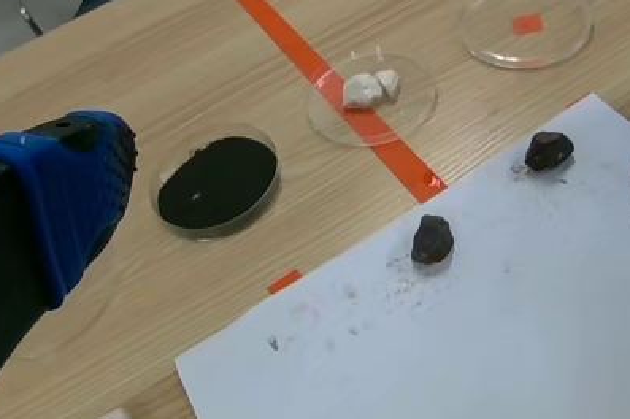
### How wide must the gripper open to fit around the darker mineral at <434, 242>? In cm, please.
2.2

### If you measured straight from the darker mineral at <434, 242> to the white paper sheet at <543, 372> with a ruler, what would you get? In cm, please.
8.1

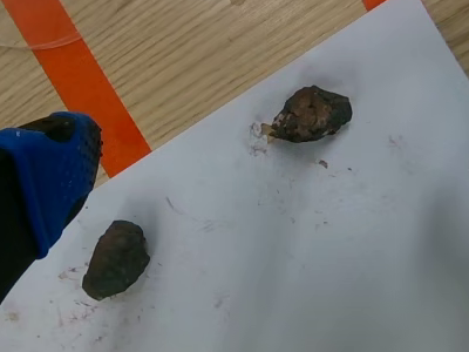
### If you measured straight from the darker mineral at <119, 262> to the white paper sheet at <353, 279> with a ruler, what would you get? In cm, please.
8.6

